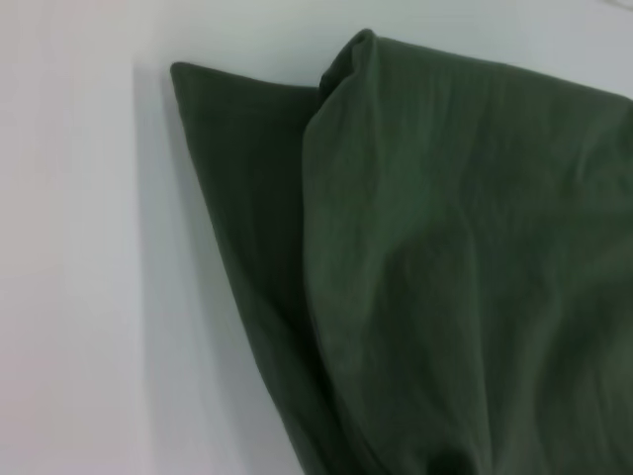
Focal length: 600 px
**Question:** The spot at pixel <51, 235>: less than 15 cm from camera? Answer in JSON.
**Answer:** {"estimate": false}

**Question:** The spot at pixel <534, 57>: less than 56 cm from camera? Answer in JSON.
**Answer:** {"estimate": true}

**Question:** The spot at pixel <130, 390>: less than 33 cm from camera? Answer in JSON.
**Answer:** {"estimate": true}

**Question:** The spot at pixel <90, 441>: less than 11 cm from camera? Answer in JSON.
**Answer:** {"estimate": false}

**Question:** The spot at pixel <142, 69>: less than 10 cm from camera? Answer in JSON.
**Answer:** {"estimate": false}

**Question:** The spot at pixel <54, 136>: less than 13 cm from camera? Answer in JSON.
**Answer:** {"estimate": false}

